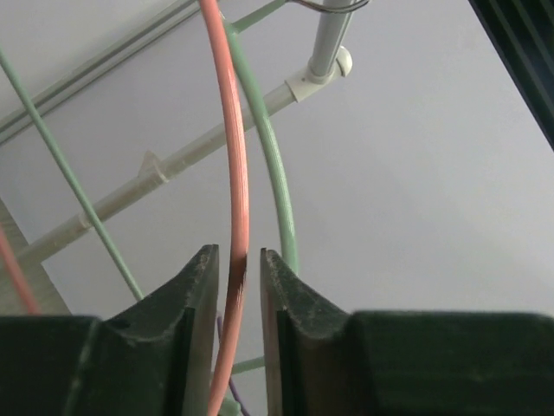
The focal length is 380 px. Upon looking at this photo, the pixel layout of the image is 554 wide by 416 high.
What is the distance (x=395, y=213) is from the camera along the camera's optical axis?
2.378 ft

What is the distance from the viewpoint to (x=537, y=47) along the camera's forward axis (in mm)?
2182

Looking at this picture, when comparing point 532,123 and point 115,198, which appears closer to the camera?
point 115,198

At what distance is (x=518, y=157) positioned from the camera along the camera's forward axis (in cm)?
72.7

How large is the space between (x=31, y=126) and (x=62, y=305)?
0.35 meters

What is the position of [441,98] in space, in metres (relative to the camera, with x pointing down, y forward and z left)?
(-0.201, 0.715, -0.299)

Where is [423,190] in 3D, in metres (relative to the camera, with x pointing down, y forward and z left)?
(-0.033, 0.725, -0.271)

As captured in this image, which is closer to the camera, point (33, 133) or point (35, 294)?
point (35, 294)

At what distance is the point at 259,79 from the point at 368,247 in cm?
37.6

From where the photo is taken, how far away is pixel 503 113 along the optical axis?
720 mm

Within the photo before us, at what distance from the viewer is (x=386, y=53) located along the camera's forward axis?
2.314ft

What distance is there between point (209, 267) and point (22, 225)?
0.72 m

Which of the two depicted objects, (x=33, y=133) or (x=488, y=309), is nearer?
(x=33, y=133)

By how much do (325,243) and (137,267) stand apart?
1.203 feet

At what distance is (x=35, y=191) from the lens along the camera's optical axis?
0.69m

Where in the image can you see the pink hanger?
(239,173)

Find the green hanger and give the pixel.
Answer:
[278, 191]

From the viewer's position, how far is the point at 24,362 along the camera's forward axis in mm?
30

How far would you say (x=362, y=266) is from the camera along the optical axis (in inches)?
28.66
